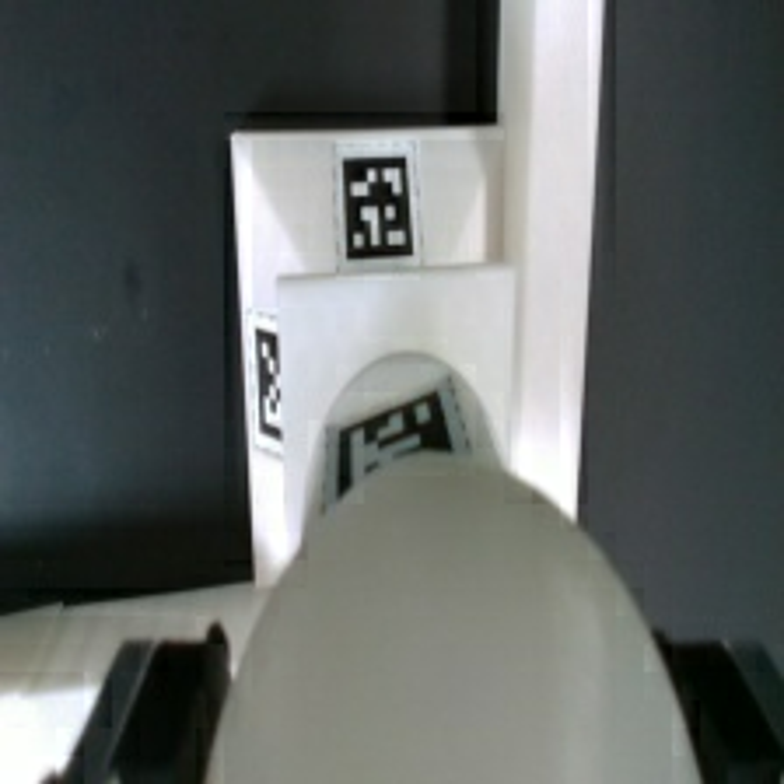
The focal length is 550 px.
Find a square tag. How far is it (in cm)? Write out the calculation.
Position in the image: (376, 183)
Opposite edges: (337, 206), (418, 206)
Size in pixels = 418 - 337 = 81 px
Actual size ≈ 2.4 cm
Distance = focal length × actual size / size in pixels = 550 × 2.4 / 81 = 16.3 cm
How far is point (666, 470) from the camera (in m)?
0.22
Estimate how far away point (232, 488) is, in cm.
19.0
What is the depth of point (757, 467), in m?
0.22
